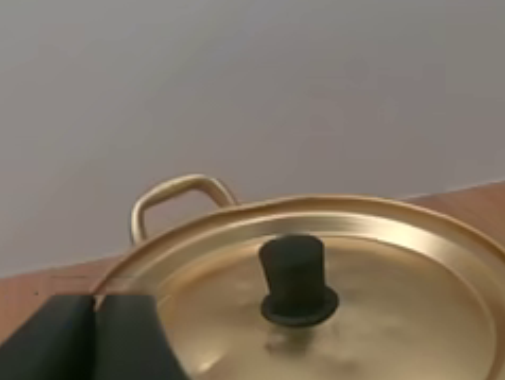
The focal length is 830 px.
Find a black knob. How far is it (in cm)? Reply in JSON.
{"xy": [298, 300], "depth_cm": 29.0}
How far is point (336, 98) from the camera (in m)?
0.495
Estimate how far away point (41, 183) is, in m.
0.493
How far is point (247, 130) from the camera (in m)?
0.496
